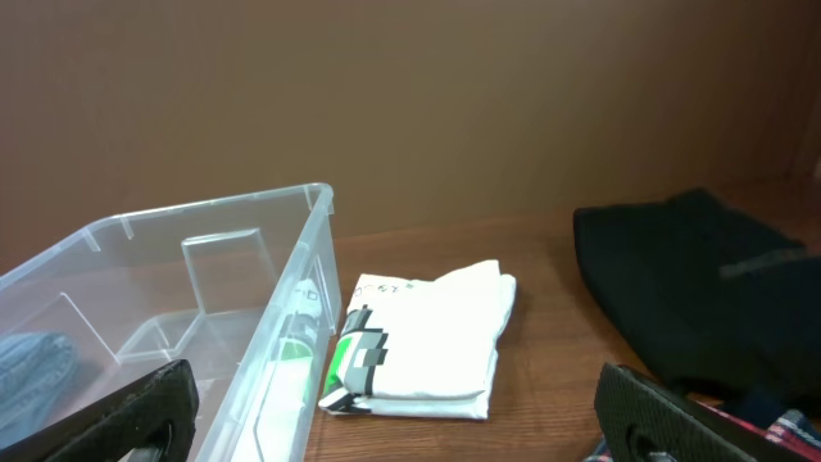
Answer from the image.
Does the straight-line distance between the gripper's fingertips and the plaid cloth at x=790, y=431 exceed 40 cm? True or false?
Answer:
false
In a straight line, is the garment at x=412, y=370 more than 40 cm from where the gripper's fingertips are? True or false?
Answer:
false
